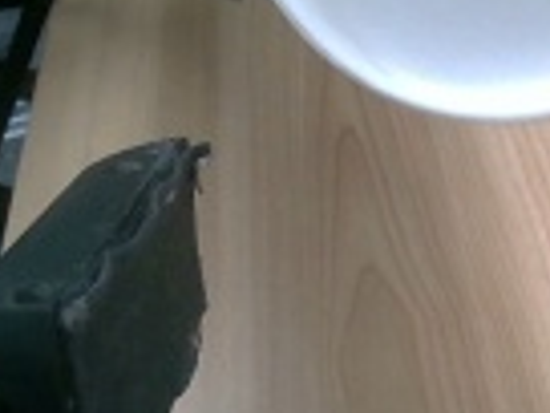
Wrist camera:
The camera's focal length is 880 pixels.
Please report the distance between the lens and the surface at (301,293). (Unit: cm)
=> 26.7 centimeters
Under 50 centimeters from the camera, the surface at (450,159)? Answer yes or no.
=> yes
How far does the camera sit from the surface at (90,325)? (Unit: cm)
=> 7.3 centimeters
What distance separates the surface at (228,188) from the camera? (Unit: cm)
=> 30.4 centimeters
